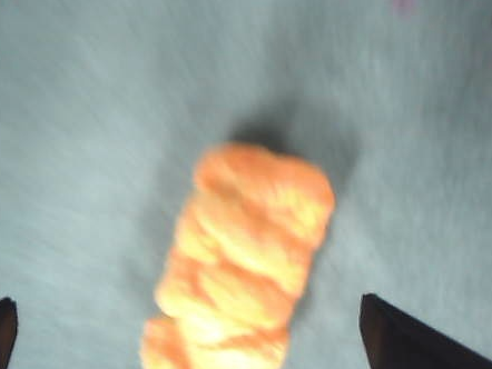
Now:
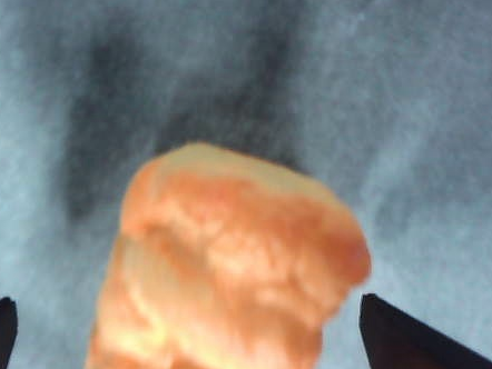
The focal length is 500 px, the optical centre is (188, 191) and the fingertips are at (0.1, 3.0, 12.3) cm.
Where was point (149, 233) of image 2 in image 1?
[211, 183]
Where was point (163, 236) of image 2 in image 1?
[218, 183]
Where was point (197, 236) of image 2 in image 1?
[237, 180]
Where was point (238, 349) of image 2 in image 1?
[255, 239]
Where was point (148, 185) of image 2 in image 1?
[213, 157]
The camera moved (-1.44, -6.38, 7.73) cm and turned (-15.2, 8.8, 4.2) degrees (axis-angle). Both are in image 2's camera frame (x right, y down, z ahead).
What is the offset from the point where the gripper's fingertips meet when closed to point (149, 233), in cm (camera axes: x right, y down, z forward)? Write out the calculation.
Match in image 1: (211, 183)
Lens distortion: small
Without the rotation = (211, 183) rotated by (15.2, -8.8, -4.2) degrees = (127, 47)
Shift in y = 47 - 233 = -186 px
Pixels from centre = 47 - 191 = -144 px
Depth = (focal length × move down - pixels from centre × move ahead) / shift = (500 × (-6.38) - (-144) × 7.73) / (-186) = (-3190 - (-1113.12)) / (-186) = -2076.88 / (-186) = 11.2 cm
Right of the camera = (x - centre x) × depth / focal length = (149 - 188) × 11.2 / 500 = -0.9 cm
Down from the camera = (y - centre y) × depth / focal length = (233 - 191) × 11.2 / 500 = 0.9 cm
Offset = (right, down, depth) - fingertips = (-0.9, 0.9, 11.2) - (0.1, 3.0, 12.3) = (-1.0, -2.1, -1.1) cm
Would closing now pinch that exact spot? no
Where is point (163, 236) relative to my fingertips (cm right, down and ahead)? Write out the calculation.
Match in image 1: (218, 183)
Lens distortion: small
Without the rotation = (218, 183) rotated by (15.2, -8.8, -4.2) degrees = (135, 47)
Shift in y = 47 - 236 = -189 px
Pixels from centre = 47 - 191 = -144 px
Depth = (focal length × move down - pixels from centre × move ahead) / shift = (500 × (-6.38) - (-144) × 7.73) / (-189) = (-3190 - (-1113.12)) / (-189) = -2076.88 / (-189) = 11.0 cm
Right of the camera = (x - centre x) × depth / focal length = (163 - 188) × 11.0 / 500 = -0.6 cm
Down from the camera = (y - centre y) × depth / focal length = (236 - 191) × 11.0 / 500 = 1.0 cm
Offset = (right, down, depth) - fingertips = (-0.6, 1.0, 11.0) - (0.1, 3.0, 12.3) = (-0.7, -2.0, -1.3) cm
Would closing now pinch that exact spot? no
